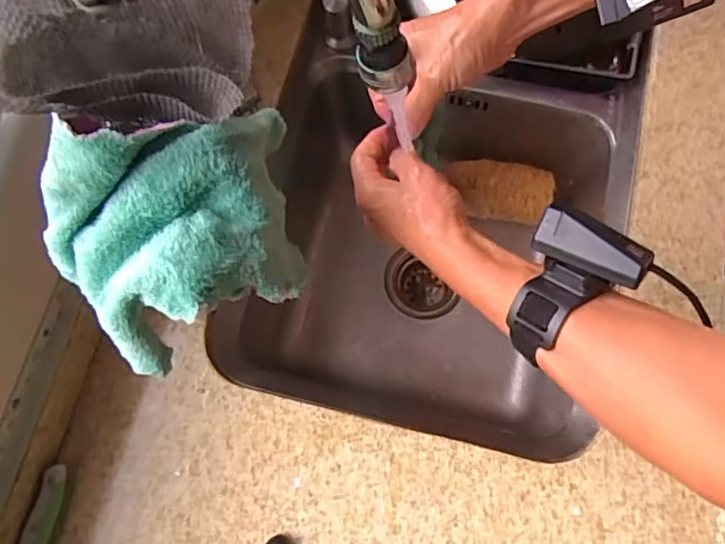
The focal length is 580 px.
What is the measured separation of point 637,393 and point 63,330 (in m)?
0.458

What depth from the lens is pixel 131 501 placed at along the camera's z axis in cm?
52.6

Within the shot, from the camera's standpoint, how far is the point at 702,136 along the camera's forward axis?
1.877 feet

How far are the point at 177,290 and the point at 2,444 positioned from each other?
278 mm

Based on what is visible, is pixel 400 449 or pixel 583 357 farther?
pixel 400 449

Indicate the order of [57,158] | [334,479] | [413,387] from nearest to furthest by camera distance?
1. [57,158]
2. [334,479]
3. [413,387]

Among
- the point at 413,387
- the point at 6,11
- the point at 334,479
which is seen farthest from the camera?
the point at 413,387

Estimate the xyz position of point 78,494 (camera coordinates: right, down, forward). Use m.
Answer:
(-0.248, 0.195, 0.530)

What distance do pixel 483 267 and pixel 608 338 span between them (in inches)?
3.64

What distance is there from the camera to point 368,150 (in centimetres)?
48.5

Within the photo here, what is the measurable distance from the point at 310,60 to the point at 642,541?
0.580 m

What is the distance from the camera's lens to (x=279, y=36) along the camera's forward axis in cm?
63.8

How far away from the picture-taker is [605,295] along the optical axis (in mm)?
362

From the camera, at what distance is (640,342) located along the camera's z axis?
1.071ft

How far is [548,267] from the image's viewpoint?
374mm

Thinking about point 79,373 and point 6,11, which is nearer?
point 6,11

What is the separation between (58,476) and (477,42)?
0.498 metres

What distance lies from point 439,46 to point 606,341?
0.814ft

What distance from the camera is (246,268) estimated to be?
34.7 cm

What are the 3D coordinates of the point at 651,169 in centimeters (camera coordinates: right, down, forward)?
(28.8, -10.2, 56.8)

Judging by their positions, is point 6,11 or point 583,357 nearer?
point 6,11

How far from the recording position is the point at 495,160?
29.54 inches

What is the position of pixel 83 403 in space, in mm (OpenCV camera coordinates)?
(-254, 119, 548)
